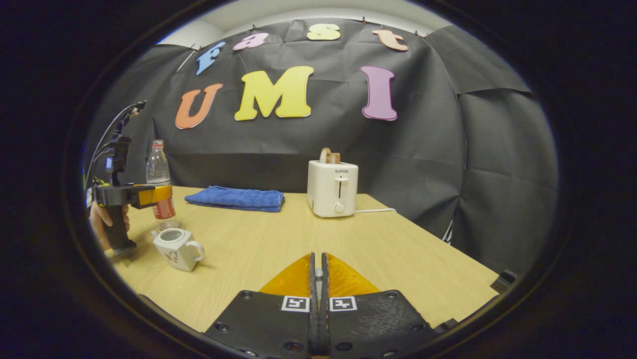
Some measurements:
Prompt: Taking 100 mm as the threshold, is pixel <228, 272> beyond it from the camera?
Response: Yes

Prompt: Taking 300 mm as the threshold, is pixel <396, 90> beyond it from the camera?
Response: Yes

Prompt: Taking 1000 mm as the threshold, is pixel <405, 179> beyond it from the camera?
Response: No

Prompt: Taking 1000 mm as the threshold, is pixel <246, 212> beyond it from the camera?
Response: No

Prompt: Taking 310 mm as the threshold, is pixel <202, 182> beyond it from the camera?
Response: Yes

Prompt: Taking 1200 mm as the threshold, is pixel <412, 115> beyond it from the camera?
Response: No

